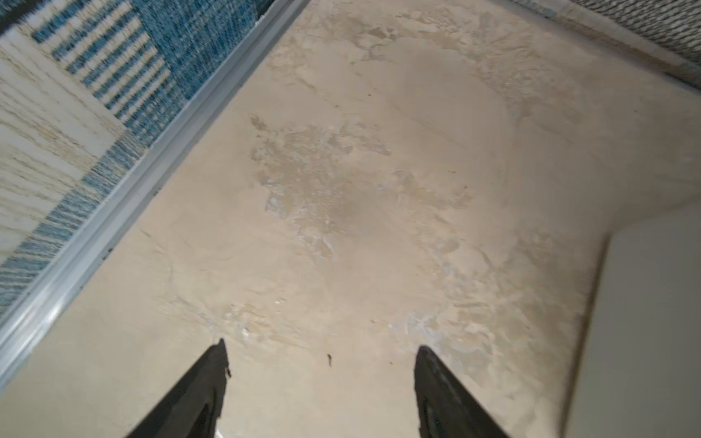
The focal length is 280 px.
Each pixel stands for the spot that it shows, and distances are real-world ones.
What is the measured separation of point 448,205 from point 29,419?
35.2cm

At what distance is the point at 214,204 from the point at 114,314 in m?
0.107

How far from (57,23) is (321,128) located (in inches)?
7.89

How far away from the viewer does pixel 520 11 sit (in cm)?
33.1

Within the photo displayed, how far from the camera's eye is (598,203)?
0.278 m

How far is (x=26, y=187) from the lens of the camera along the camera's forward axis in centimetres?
19.2

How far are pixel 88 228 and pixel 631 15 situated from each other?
0.576 m

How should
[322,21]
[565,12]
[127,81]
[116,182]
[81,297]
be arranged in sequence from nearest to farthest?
[81,297], [127,81], [116,182], [322,21], [565,12]

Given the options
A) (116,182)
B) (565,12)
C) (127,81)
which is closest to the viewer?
(127,81)

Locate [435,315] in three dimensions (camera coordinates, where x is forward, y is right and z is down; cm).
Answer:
(23.4, 6.6, 7.1)

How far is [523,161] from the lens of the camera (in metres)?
0.280

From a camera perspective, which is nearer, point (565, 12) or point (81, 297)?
point (81, 297)

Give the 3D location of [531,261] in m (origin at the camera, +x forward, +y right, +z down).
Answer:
(0.256, 0.151, 0.032)

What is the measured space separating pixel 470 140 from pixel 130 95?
324mm

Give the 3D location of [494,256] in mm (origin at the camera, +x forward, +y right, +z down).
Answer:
(252, 121, 29)

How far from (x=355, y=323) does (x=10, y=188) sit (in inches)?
11.11

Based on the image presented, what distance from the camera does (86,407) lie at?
0.184m

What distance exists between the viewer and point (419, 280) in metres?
0.239

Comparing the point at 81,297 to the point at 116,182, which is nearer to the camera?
the point at 81,297

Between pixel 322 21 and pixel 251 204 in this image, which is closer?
pixel 251 204

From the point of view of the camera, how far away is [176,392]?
2.77 inches

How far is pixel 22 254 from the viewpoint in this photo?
0.695 ft

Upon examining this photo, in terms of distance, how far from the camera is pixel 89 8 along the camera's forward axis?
172 mm
